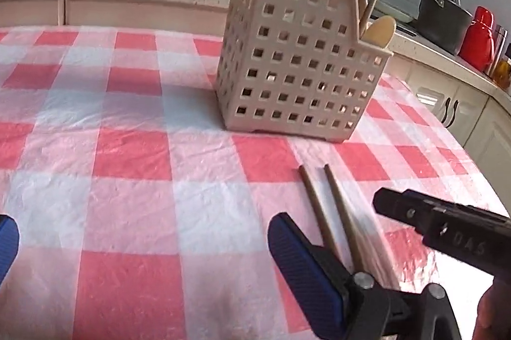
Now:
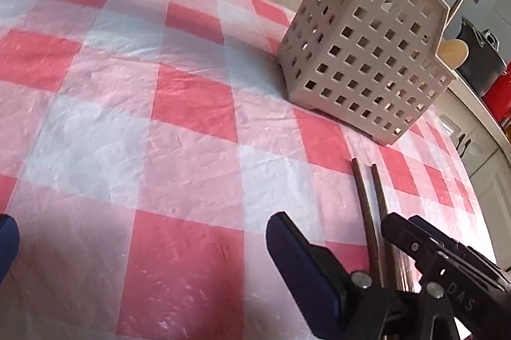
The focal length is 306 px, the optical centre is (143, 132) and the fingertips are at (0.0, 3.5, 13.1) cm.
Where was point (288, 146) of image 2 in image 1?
[225, 172]
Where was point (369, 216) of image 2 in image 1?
[323, 216]
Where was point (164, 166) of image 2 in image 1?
[104, 212]
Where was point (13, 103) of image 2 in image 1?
out of view
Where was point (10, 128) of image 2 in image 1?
out of view
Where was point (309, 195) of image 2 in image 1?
[249, 211]
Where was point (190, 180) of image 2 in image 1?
[126, 221]
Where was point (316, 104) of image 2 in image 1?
[254, 125]
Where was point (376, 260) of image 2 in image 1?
[335, 256]
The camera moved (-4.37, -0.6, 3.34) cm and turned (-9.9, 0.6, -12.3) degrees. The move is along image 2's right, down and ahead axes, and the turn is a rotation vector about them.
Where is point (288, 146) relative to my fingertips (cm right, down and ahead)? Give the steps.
Match in image 1: (225, 172)
Lens distortion: too large to triangulate
Depth by eye ~ 19.2 cm
Right of the camera ~ 9.9 cm
Down from the camera ~ 1.0 cm
From the fingertips = (right, down, depth) - fingertips = (9.9, 1.0, 19.2) - (0.0, 3.5, 13.1) = (9.9, -2.5, 6.1) cm
Would the fingertips close on that exact spot? no
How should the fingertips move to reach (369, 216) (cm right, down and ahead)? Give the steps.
Match in image 1: (323, 216)
Lens distortion: too large to triangulate
Depth by eye ~ 16.5 cm
Right of the camera ~ 15.8 cm
Down from the camera ~ 5.9 cm
From the fingertips = (right, down, depth) - fingertips = (15.8, 5.9, 16.5) - (0.0, 3.5, 13.1) = (15.8, 2.4, 3.4) cm
Would the fingertips close on that exact spot? no
